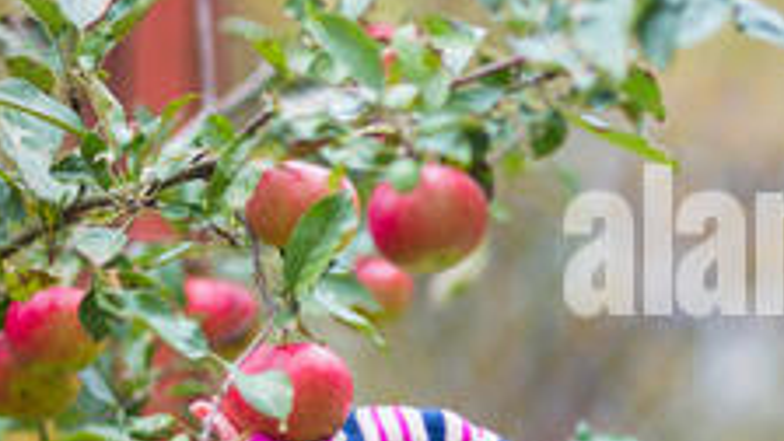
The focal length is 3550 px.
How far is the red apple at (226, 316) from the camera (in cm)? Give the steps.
Edges: (221, 278), (221, 354)
Physical size ≈ 5.7 cm
Apparent size = 354 - 278 = 76 px
Distance = focal length × physical size / apparent size = 3550 × 5.7 / 76 = 266.2 cm
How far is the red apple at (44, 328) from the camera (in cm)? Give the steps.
Edges: (2, 333), (90, 333)
Physical size ≈ 5.9 cm
Apparent size = 90 - 2 = 88 px
Distance = focal length × physical size / apparent size = 3550 × 5.9 / 88 = 238.0 cm
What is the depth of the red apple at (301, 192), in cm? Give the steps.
Edges: (247, 228), (343, 177)
Physical size ≈ 7.1 cm
Apparent size = √((343 - 247)² + (228 - 177)²) = 109 px
Distance = focal length × physical size / apparent size = 3550 × 7.1 / 109 = 231.2 cm
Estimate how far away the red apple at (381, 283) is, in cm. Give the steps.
Edges: (360, 257), (401, 314)
Physical size ≈ 5.3 cm
Apparent size = √((401 - 360)² + (314 - 257)²) = 70 px
Distance = focal length × physical size / apparent size = 3550 × 5.3 / 70 = 268.8 cm
